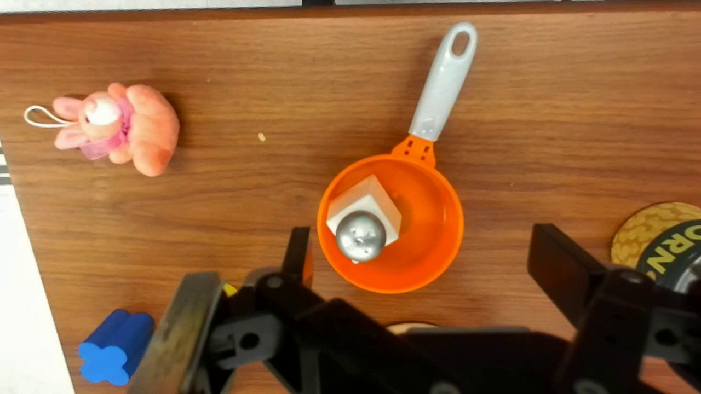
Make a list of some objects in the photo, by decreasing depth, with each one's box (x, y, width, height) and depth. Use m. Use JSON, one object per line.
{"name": "blue plastic block", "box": [78, 309, 76, 77], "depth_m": 0.289}
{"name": "orange toy pan", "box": [317, 22, 161, 271], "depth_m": 0.274}
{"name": "pink plush rabbit", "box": [25, 83, 154, 93], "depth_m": 0.240}
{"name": "yellow object", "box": [611, 202, 90, 87], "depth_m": 0.224}
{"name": "white block", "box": [326, 175, 75, 71], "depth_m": 0.214}
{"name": "silver metal ball", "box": [336, 211, 51, 51], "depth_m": 0.197}

